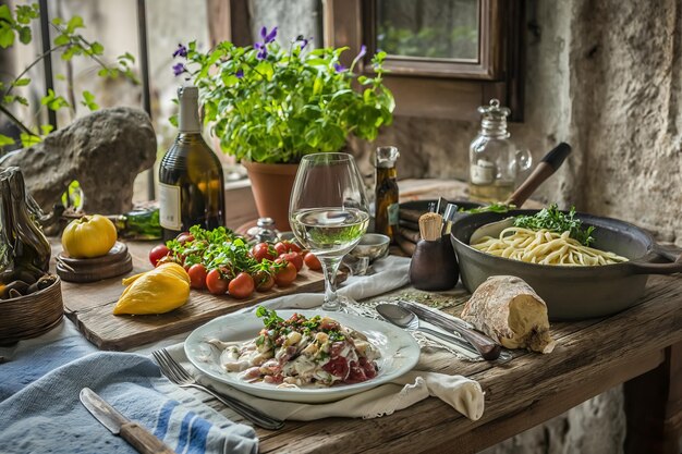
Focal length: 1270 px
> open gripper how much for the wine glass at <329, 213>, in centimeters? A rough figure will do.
Approximately 10 cm
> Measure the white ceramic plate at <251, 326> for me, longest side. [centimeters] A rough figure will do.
Approximately 27 cm
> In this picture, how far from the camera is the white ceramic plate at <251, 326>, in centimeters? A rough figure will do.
Approximately 157 cm
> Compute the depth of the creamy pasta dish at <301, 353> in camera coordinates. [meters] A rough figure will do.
Approximately 1.43 m
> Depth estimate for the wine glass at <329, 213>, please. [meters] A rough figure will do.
Approximately 1.62 m
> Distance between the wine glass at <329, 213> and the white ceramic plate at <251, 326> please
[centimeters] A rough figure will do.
Approximately 18 cm
